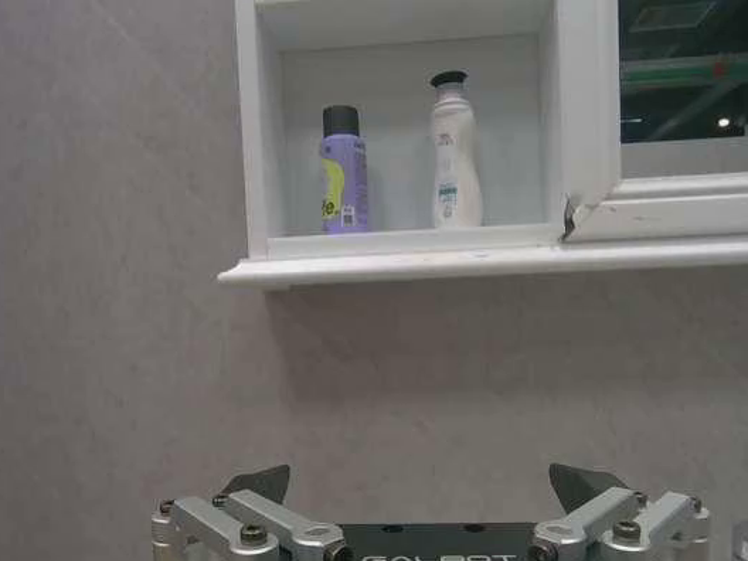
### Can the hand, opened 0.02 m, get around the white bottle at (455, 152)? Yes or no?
no

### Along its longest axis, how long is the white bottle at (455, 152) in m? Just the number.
0.145

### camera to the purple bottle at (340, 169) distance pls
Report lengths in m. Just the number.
0.507

